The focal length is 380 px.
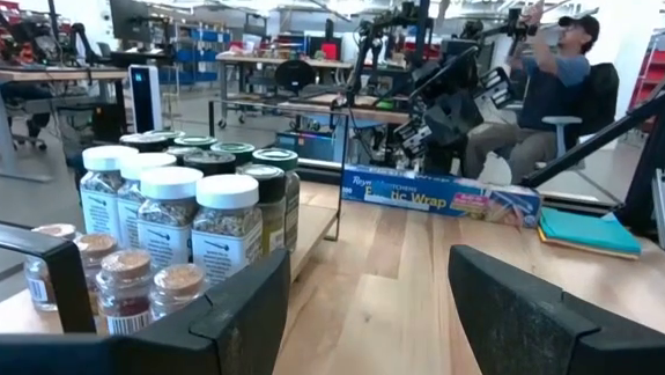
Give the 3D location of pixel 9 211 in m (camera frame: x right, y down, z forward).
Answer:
(-2.114, 0.156, 2.454)

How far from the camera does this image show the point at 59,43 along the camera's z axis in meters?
2.993

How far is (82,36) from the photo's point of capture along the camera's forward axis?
10.437 feet

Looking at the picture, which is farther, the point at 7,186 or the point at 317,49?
the point at 317,49

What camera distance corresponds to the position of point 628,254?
547 millimetres

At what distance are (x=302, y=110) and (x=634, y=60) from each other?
432.9 centimetres

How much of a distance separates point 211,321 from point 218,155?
29.9 cm

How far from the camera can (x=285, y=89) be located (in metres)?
3.890

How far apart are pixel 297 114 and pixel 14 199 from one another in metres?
2.109

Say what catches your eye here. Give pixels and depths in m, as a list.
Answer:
- jars [185, 218]: 0.283 m

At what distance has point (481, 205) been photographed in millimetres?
648

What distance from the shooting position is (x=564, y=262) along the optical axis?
525 millimetres

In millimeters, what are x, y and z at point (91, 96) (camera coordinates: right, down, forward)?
(-2019, -761, 3167)

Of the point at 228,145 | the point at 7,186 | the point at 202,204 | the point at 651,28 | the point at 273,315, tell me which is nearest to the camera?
the point at 273,315

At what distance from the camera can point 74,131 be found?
10.017 ft

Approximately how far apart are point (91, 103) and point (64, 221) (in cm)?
120.9

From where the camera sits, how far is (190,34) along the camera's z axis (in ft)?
16.077

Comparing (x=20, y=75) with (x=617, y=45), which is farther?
(x=617, y=45)
